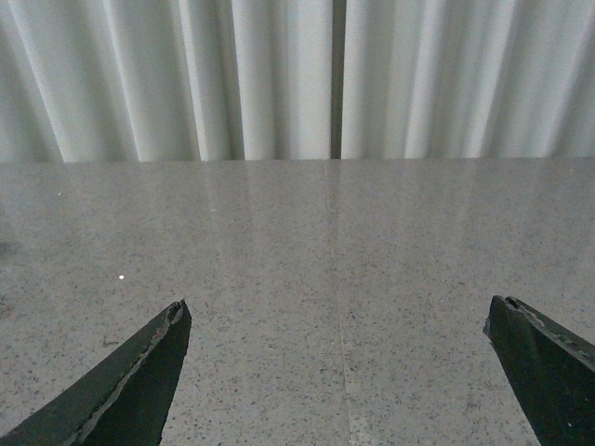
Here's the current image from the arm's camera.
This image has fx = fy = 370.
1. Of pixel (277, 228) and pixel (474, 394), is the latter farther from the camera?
no
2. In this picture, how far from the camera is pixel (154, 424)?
~81mm
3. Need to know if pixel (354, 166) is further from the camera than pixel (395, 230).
yes
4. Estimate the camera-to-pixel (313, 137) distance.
~678mm
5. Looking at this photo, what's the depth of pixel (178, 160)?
~718mm
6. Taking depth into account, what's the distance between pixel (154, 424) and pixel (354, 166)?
~591mm
